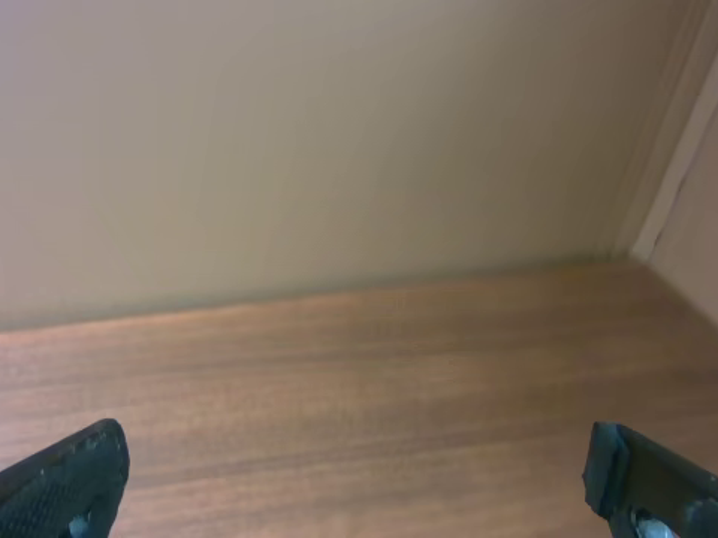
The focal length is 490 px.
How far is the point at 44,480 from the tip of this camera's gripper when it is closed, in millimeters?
53

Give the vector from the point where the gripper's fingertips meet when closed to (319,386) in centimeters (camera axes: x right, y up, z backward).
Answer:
(-4.2, -8.7, -41.0)

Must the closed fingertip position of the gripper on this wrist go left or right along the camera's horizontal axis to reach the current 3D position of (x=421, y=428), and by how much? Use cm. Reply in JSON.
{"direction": "right", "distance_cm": 5.9}

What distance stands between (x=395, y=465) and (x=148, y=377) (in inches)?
10.81

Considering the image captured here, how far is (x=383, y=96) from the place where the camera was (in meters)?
0.509

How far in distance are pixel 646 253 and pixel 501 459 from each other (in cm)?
43.0

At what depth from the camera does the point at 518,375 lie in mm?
516

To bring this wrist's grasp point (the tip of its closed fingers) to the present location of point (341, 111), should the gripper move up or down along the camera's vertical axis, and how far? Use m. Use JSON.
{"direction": "up", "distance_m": 0.200}

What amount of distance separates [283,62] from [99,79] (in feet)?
0.558

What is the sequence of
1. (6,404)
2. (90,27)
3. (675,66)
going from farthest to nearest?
(675,66) → (6,404) → (90,27)

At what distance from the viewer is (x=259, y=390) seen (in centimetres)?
50.1

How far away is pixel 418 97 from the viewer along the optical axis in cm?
51.7

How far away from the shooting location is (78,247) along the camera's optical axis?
54.1 centimetres

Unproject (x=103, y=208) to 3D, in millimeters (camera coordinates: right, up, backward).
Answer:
(-273, 65, -520)

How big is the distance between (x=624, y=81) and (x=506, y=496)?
472 millimetres

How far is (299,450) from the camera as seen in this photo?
0.445 metres

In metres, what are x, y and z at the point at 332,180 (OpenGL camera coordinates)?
(-0.030, 0.101, -0.554)

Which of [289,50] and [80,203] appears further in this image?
[80,203]

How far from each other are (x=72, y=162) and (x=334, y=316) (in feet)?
1.062

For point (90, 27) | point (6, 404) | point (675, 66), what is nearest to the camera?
point (90, 27)

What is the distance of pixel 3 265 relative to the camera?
1.754ft

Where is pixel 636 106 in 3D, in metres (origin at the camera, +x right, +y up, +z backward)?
(0.334, 0.196, -0.575)

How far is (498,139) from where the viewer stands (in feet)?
1.854

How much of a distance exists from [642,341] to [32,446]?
648 mm

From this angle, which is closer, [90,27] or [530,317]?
[90,27]

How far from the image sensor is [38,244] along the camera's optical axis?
52.9cm

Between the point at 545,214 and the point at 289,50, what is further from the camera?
the point at 545,214
